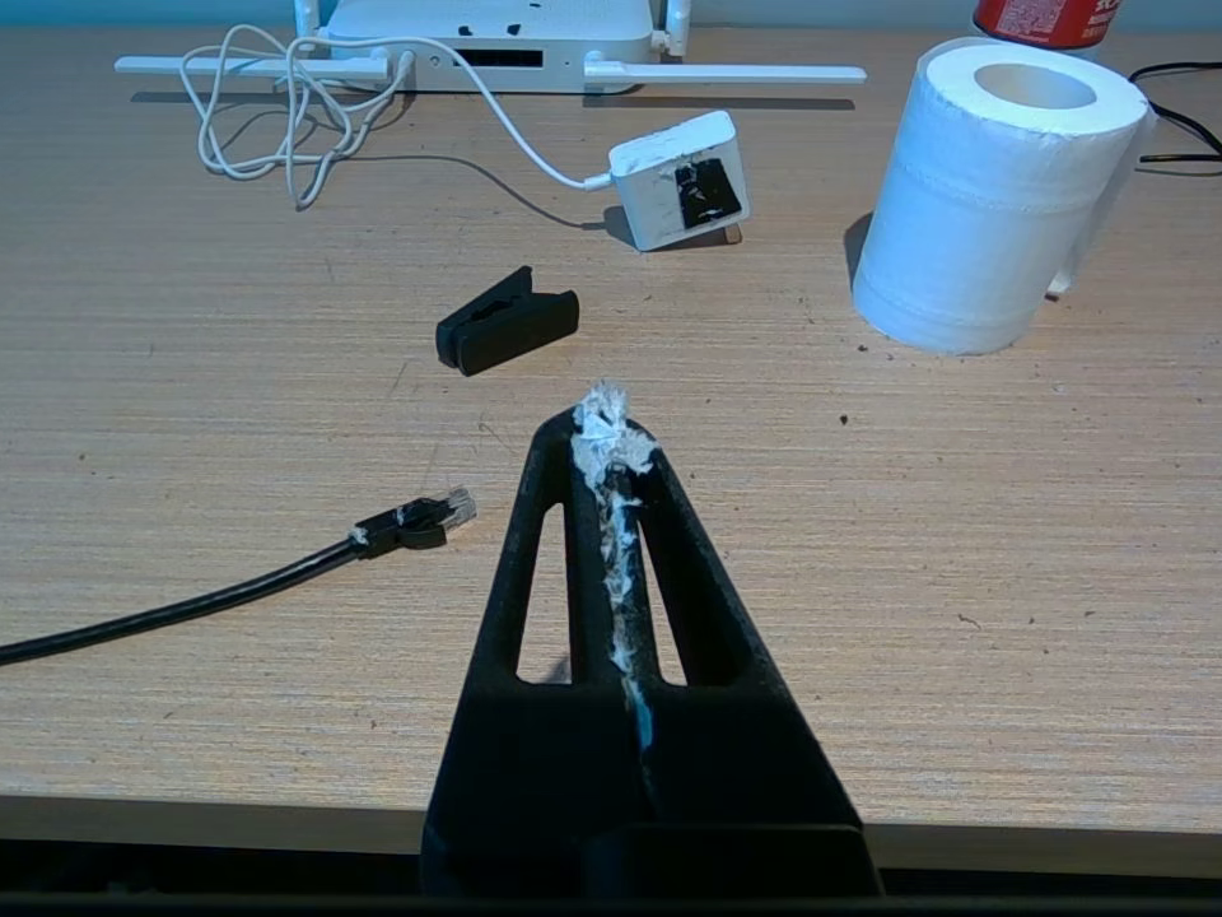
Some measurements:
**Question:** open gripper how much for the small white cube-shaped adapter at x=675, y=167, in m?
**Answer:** The estimated width of the small white cube-shaped adapter at x=675, y=167 is 0.058 m.

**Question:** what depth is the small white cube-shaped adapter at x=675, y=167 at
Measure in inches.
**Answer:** In this image, the depth of the small white cube-shaped adapter at x=675, y=167 is roughly 15.2 in.

